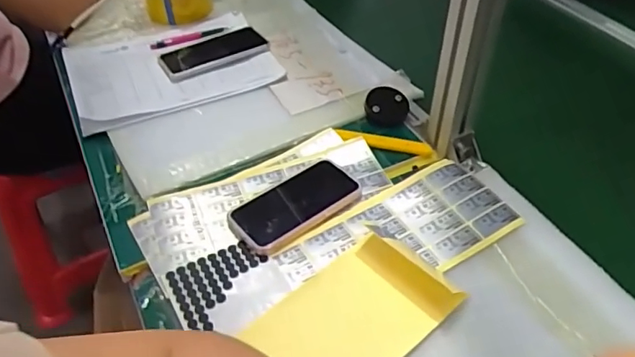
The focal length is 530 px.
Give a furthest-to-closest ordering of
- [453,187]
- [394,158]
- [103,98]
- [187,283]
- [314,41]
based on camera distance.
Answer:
[314,41] → [103,98] → [394,158] → [453,187] → [187,283]

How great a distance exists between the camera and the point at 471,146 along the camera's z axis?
65.8cm

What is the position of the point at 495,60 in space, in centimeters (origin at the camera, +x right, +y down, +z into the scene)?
(33.6, -22.2, 100.7)

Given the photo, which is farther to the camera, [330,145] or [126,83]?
[126,83]

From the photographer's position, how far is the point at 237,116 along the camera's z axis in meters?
0.733

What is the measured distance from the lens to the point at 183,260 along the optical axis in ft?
1.865

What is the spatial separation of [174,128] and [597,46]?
741mm

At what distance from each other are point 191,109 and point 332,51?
0.787ft

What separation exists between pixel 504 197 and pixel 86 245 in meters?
1.361

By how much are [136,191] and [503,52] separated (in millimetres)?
710

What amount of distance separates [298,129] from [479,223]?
262 millimetres

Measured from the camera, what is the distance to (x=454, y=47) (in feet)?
1.939

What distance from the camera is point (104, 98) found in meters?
0.763

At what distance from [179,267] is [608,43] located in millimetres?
824

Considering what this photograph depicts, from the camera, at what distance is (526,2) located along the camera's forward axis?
900 millimetres

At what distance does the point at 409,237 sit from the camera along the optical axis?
574 millimetres

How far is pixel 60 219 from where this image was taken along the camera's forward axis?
1578 millimetres

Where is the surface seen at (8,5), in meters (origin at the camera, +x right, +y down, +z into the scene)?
(-0.550, -0.309, 0.953)

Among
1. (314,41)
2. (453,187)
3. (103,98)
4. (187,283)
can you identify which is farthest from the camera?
(314,41)

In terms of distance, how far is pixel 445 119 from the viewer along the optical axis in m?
0.647

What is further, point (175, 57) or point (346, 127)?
point (175, 57)

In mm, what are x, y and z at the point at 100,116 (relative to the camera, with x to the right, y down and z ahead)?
(-298, -85, 733)

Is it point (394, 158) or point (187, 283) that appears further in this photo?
point (394, 158)
